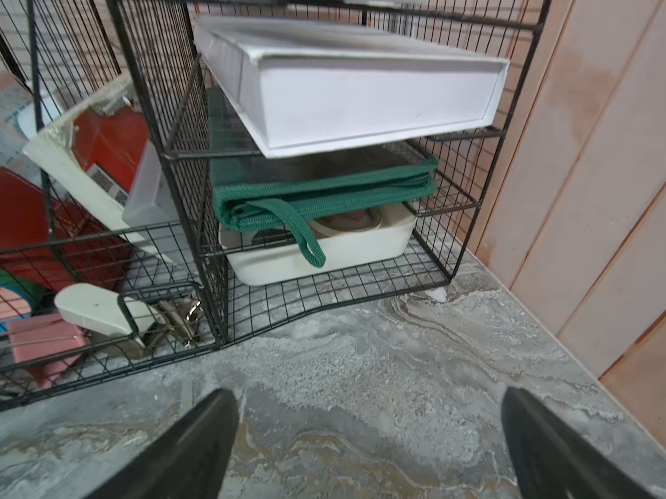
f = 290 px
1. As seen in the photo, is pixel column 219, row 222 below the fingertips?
no
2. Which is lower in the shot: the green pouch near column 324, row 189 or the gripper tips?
the gripper tips
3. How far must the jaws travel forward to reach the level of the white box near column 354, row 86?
10.7 cm
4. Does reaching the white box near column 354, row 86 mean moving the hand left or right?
left
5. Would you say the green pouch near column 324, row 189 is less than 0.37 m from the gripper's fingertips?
yes
